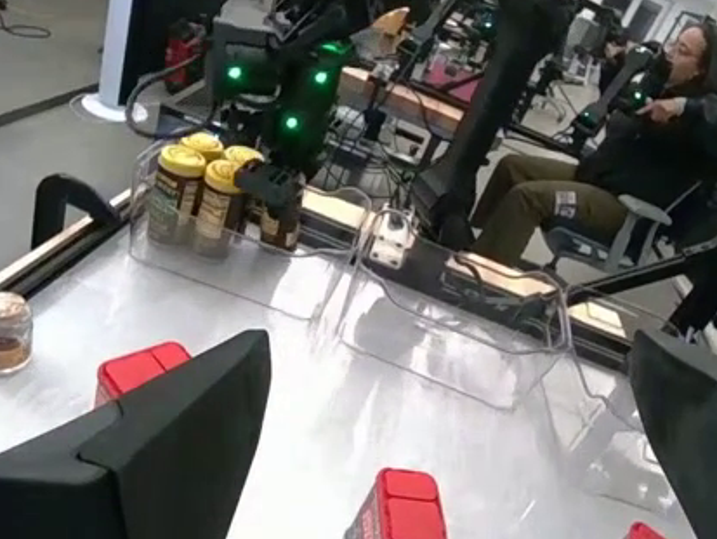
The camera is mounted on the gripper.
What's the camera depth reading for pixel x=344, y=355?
0.625 m.
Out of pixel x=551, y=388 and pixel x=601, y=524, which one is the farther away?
Pixel x=551, y=388.
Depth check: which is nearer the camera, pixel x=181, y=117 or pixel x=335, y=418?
Pixel x=335, y=418.
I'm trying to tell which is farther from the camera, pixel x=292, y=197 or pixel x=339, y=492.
Pixel x=292, y=197.
